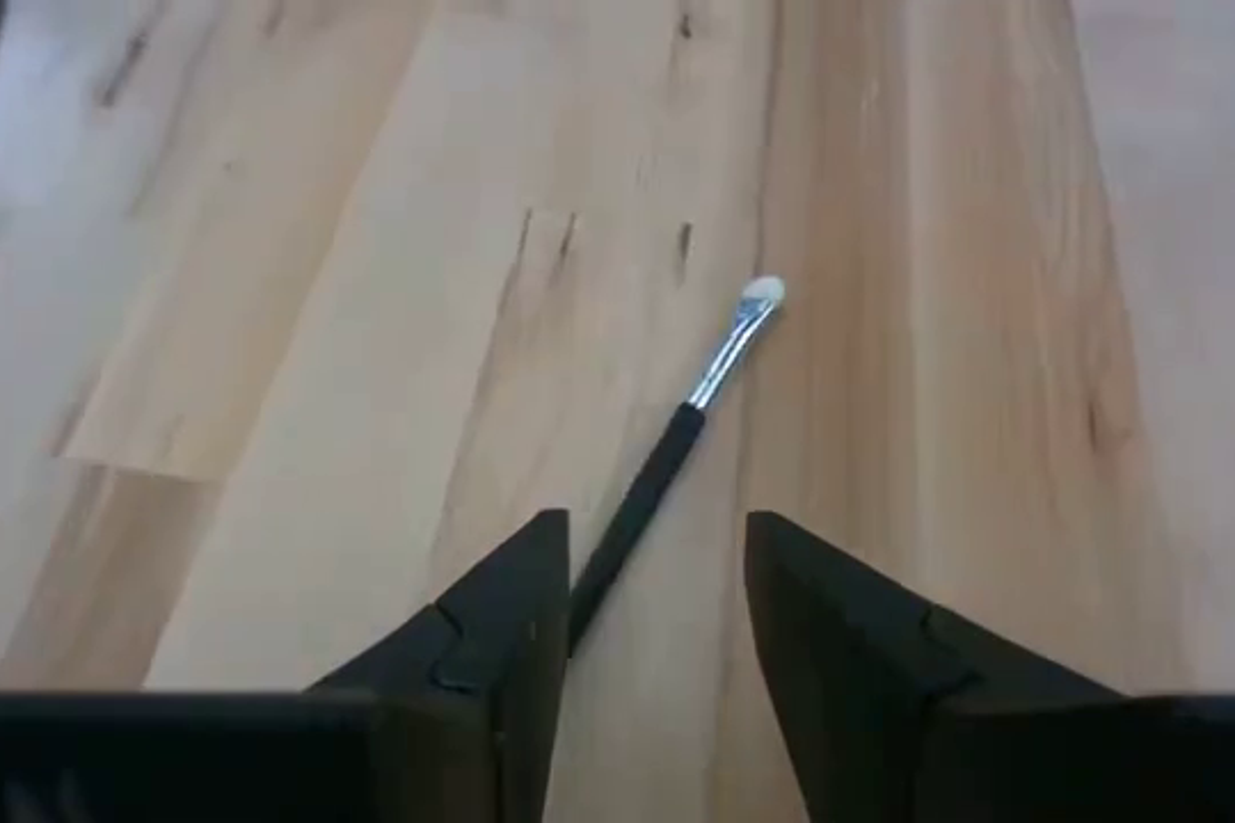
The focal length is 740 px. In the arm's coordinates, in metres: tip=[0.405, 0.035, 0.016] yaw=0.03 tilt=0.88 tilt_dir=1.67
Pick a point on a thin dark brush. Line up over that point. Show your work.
Thin dark brush: at (671, 451)
Where the gripper would land: (666, 605)
Gap right in the picture ≈ 0.003 m
Gap up in the picture ≈ 0.029 m
Picture right, in the arm's axes = (cos(yaw), sin(yaw)) = (cos(0.03), sin(0.03)) = (1.000, 0.030)
Picture up, in the arm's axes = (-sin(yaw), cos(yaw)) = (-0.030, 1.000)
Move = gap right · picture right + gap up · picture up = 0.003 · (1.000, 0.030) + 0.029 · (-0.030, 1.000) = (0.002, 0.029) m
New position = tip + move = (0.405, 0.035) + (0.002, 0.029) = (0.407, 0.064) m
Distance to move = √(0.002² + 0.029²) = 0.029 m
Lined up before moving (within 0.02 m)? 0.029 ≥ 0.02, so no
